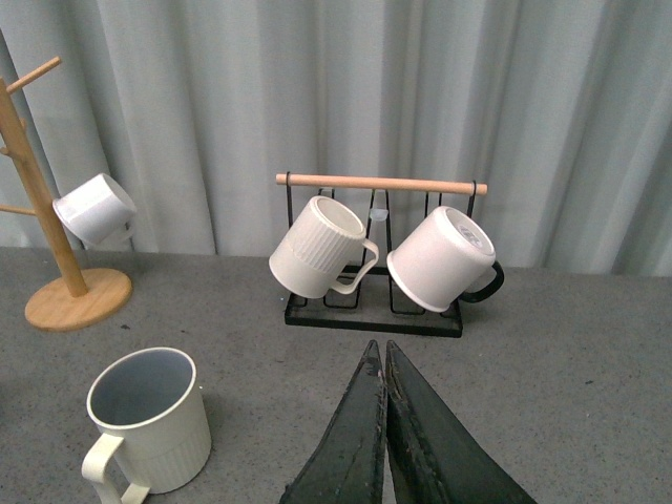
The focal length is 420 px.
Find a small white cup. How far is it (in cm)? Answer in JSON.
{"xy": [99, 209], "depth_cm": 50.6}
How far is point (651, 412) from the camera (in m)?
0.42
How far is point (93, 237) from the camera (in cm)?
51.8
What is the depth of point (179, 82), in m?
0.55
